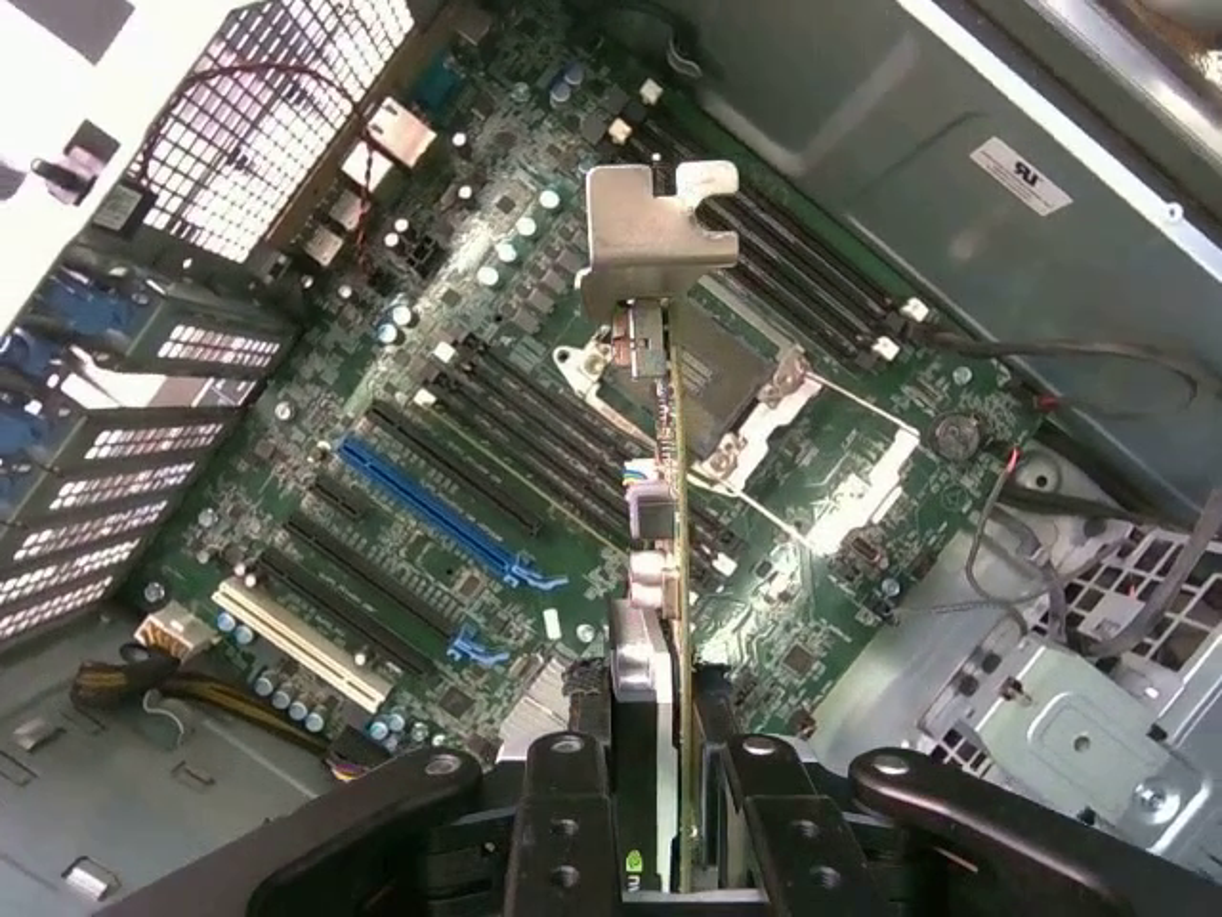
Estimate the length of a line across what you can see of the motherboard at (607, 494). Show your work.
Actual size ≈ 30.0 cm
Edges: (300, 261), (843, 673)
Size in pixels = √((843 - 300)² + (673 - 261)²) = 682 px
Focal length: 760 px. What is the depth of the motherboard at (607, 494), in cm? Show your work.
Distance from the camera = focal length · actual size / size in pixels = 760 · 30.0 / 682 = 33.4 cm
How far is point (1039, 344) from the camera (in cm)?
26.8
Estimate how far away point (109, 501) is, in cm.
26.7
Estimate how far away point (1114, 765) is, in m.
0.271
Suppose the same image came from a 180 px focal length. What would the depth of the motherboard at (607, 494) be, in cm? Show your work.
Distance from the camera = focal length · actual size / size in pixels = 180 · 30.0 / 682 = 7.9 cm
